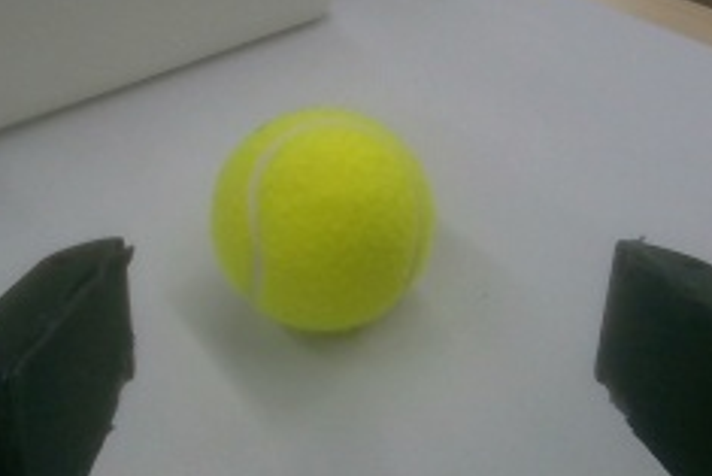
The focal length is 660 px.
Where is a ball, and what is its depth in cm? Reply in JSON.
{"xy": [322, 219], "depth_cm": 17.2}
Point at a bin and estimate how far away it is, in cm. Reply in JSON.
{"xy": [16, 7], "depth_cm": 26.5}
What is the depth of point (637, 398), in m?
0.09
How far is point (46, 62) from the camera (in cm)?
28.5
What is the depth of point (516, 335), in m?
0.21
